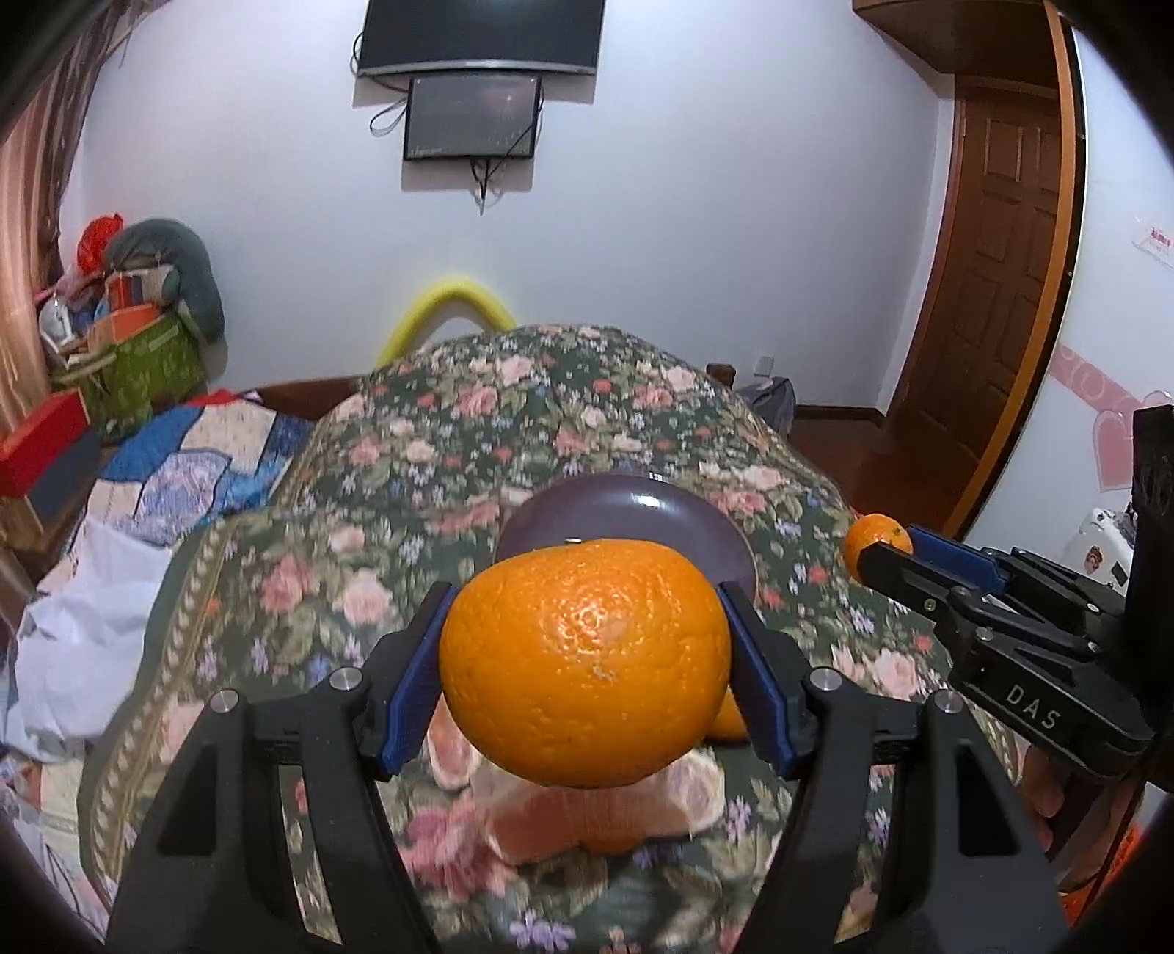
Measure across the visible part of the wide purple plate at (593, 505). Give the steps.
Actual size: about 18.5 cm
Edges: (516, 510), (747, 542)
Size in pixels = sqrt((747 - 516)^2 + (542 - 510)^2) = 233 px
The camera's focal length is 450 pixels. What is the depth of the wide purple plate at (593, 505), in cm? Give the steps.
Distance = focal length * actual size / size in pixels = 450 * 18.5 / 233 = 35.7 cm
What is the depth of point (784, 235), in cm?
145.3
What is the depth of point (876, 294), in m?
1.687
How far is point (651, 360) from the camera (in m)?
0.719
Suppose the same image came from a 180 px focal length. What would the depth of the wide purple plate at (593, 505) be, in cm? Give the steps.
Distance = focal length * actual size / size in pixels = 180 * 18.5 / 233 = 14.3 cm
